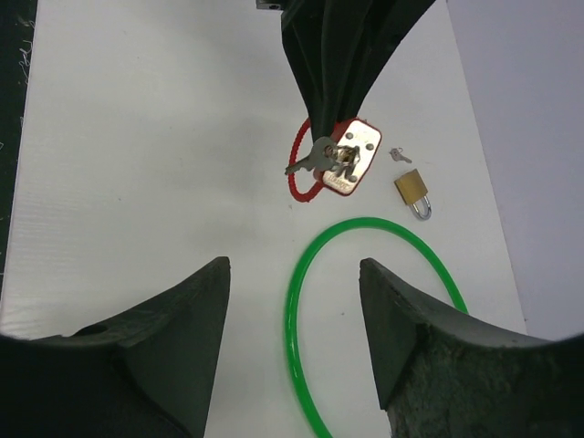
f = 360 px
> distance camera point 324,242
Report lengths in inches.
about 15 in
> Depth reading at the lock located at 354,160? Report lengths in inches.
about 6 in
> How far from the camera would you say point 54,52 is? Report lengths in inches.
about 12 in
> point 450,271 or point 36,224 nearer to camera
point 36,224
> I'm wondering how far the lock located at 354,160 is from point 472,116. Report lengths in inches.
about 25 in
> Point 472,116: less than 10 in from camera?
no
